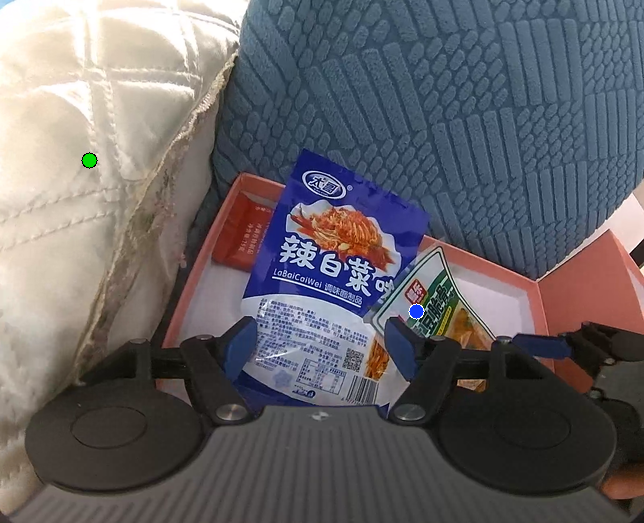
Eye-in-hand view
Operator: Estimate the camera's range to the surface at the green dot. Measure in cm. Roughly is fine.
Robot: 6
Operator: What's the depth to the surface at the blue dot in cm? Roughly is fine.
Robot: 20
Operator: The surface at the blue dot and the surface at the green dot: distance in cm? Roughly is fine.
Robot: 21
